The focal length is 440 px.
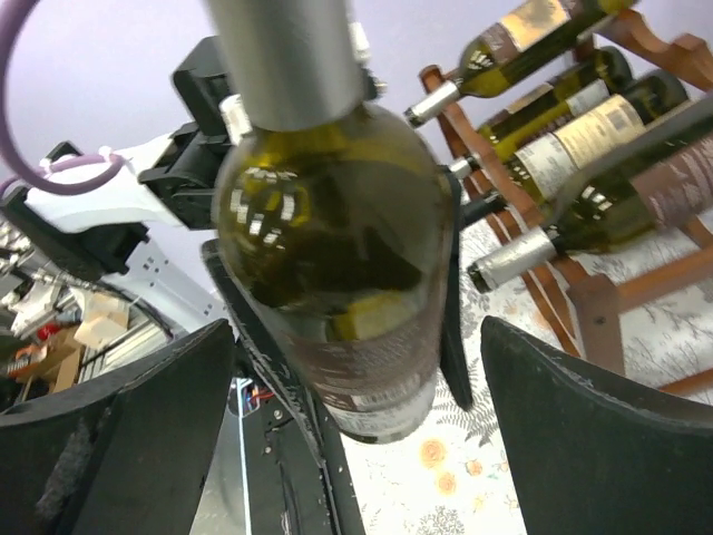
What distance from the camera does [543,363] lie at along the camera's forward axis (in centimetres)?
9.9

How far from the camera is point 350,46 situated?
0.090 meters

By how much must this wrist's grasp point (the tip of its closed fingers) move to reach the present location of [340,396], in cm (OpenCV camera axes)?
(-0.6, 3.0, 2.6)

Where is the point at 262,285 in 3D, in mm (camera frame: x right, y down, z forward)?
(-28, 4, 122)

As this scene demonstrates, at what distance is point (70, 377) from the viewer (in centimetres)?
224.4

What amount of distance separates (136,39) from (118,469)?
0.781m

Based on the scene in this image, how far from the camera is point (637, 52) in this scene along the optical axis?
0.468 meters

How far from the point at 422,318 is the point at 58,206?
402 millimetres

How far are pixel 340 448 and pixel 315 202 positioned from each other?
0.578 m

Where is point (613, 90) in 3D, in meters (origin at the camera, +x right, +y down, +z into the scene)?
(0.319, -0.229, 0.545)

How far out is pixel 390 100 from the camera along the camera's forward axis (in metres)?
0.818

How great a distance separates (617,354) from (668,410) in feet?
1.076

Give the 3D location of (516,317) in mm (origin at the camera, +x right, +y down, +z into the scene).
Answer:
(217, 63, 609)

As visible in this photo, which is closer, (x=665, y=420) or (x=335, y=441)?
(x=665, y=420)

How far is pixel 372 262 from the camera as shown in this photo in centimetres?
11.3

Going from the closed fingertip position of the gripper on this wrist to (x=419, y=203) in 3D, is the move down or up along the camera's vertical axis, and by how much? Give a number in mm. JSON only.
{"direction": "up", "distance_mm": 38}

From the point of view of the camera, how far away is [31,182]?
1.214 feet

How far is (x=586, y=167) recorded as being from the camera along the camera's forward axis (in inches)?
13.14

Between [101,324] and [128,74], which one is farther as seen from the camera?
[101,324]

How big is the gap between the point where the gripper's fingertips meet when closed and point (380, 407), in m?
0.056

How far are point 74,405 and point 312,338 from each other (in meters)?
0.068

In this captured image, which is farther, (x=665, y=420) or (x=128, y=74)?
(x=128, y=74)

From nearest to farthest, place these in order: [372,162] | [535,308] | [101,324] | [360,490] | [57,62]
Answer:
[372,162]
[360,490]
[535,308]
[57,62]
[101,324]

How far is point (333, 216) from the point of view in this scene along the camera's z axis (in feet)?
0.349

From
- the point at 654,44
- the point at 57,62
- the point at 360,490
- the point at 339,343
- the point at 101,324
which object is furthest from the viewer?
the point at 101,324

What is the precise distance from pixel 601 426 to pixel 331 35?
0.087 meters

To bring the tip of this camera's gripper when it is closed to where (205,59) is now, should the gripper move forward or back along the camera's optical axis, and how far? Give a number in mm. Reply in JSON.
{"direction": "forward", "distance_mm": 87}
